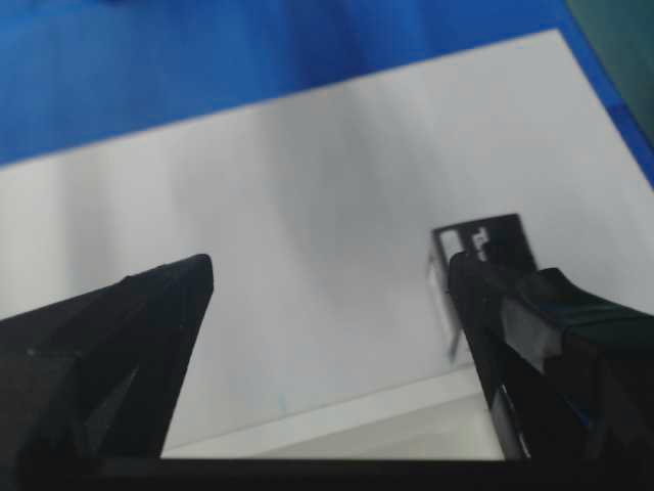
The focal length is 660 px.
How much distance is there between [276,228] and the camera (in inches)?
16.34

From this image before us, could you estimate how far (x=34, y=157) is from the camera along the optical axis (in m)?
0.54

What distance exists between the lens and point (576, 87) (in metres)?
0.44

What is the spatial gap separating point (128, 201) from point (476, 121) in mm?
234

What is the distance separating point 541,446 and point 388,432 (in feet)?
0.86

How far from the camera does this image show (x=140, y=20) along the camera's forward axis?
597 millimetres

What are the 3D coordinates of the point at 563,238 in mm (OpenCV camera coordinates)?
(143, -10, 396)

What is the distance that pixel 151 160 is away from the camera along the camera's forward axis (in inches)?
17.61

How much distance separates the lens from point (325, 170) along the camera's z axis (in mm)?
431

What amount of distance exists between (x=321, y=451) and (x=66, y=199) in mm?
232

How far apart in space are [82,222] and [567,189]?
308 millimetres

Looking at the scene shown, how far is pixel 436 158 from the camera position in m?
0.43

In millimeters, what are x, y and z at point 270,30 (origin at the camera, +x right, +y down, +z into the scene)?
(-46, -196, 578)

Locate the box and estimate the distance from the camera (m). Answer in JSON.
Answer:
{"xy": [492, 239], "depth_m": 0.339}

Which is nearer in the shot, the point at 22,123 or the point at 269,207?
the point at 269,207

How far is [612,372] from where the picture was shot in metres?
0.08

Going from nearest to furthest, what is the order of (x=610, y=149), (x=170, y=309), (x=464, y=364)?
(x=170, y=309)
(x=464, y=364)
(x=610, y=149)

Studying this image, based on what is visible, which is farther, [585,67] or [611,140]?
[585,67]
